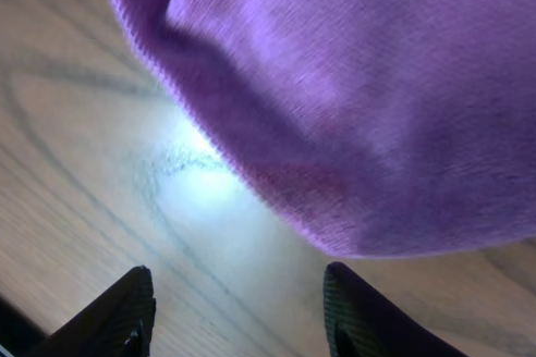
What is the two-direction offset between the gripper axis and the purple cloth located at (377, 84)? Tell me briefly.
Go 0.046m to the right and 0.047m up.
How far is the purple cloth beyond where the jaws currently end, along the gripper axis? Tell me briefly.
That'd be 0.041m.
